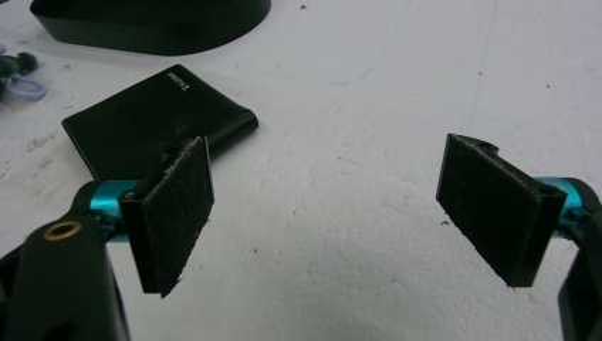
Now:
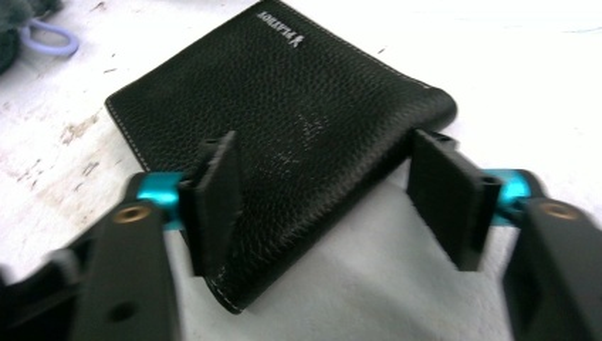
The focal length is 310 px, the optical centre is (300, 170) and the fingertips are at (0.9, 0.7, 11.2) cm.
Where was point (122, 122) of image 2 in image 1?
[73, 135]
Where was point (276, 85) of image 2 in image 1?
[167, 110]
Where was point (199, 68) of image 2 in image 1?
[126, 103]
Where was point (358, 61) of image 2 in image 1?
[216, 97]
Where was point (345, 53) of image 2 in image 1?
[209, 93]
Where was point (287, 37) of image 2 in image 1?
[181, 86]
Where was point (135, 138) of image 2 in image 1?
[81, 145]
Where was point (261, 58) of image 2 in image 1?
[163, 97]
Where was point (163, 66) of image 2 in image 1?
[104, 102]
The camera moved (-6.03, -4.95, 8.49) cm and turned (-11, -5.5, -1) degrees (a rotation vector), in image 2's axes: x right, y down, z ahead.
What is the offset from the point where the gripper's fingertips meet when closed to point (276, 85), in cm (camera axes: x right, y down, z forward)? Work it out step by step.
Same point in image 1: (167, 110)
Lens distortion: small
Without the rotation = (167, 110) rotated by (11, 5.5, 1) degrees = (196, 46)
Disparity in x = 196 - 276 = -80 px
Pixels from centre = 196 - 300 = -104 px
Depth = (focal length · move right - pixels from centre · move ahead) / disparity = (310 · (-6.03) - (-104) · 8.49) / (-80) = (-1869.3 - (-882.96)) / (-80) = -986.34 / (-80) = 12.3 cm
Right of the camera = (x - centre x) · depth / focal length = (276 - 300) · 12.3 / 310 = -1.0 cm
Down from the camera = (y - centre y) · depth / focal length = (85 - 170) · 12.3 / 310 = -3.4 cm
From the fingertips = (right, down, depth) - fingertips = (-1.0, -3.4, 12.3) - (0.9, 0.7, 11.2) = (-1.9, -4.1, 1.1) cm
Between the fingers? no
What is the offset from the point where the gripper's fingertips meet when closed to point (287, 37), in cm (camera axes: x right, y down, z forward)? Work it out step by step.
Same point in image 1: (181, 86)
Lens distortion: small
Without the rotation = (181, 86) rotated by (11, 5.5, 1) degrees = (209, 20)
Disparity in x = 209 - 287 = -78 px
Pixels from centre = 209 - 300 = -91 px
Depth = (focal length · move right - pixels from centre · move ahead) / disparity = (310 · (-6.03) - (-91) · 8.49) / (-78) = (-1869.3 - (-772.59)) / (-78) = -1096.71 / (-78) = 14.1 cm
Right of the camera = (x - centre x) · depth / focal length = (287 - 300) · 14.1 / 310 = -0.6 cm
Down from the camera = (y - centre y) · depth / focal length = (37 - 170) · 14.1 / 310 = -6.0 cm
From the fingertips = (right, down, depth) - fingertips = (-0.6, -6.0, 14.1) - (0.9, 0.7, 11.2) = (-1.5, -6.7, 2.9) cm
Between the fingers? no
